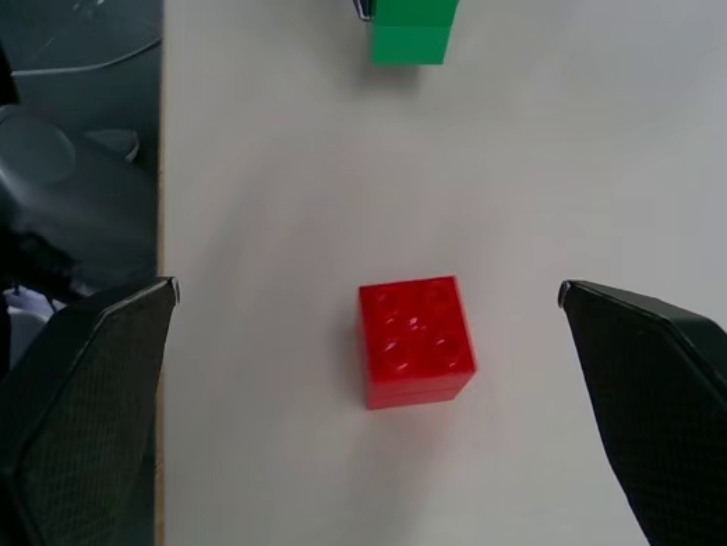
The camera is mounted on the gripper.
Prompt: From where the camera sits, does the spot at [320, 391] lie nearer than the spot at [684, 522]? Write 1 for yes and 0 for no.
Response: 0

Prompt: Between the spot at [179, 53] and the spot at [233, 197], how far is it? Answer in cm.
Response: 8.8

Prompt: For this image, determine the depth of the spot at [20, 138]. Answer in cm.
Response: 35.9

Prompt: what is distance of the spot at [179, 53] to the camera
Answer in cm.
Response: 25.2

Prompt: Does the spot at [472, 401] lie farther from the camera than the spot at [233, 197]? Write 1 for yes and 0 for no.
Response: 0

Prompt: Given 9 cm, is the spot at [345, 543] nearer the camera than that? Write 1 for yes and 0 for no.
Response: 0

Prompt: Measure how far the spot at [472, 401] and the spot at [20, 138] are from each other. Answer in cm.
Response: 34.8

